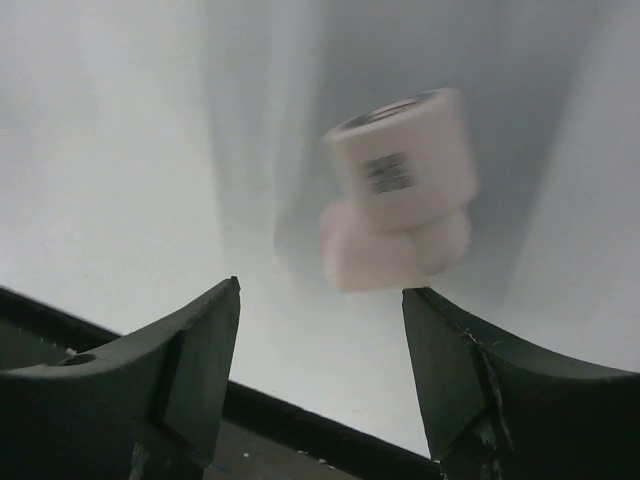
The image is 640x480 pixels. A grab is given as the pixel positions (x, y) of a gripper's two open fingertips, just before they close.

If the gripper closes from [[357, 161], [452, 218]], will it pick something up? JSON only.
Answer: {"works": false, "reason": "too_narrow"}

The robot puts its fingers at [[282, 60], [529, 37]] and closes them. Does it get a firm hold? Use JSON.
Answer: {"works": false, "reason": "slips"}

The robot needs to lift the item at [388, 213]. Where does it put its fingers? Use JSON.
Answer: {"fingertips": [[312, 136], [500, 245]]}

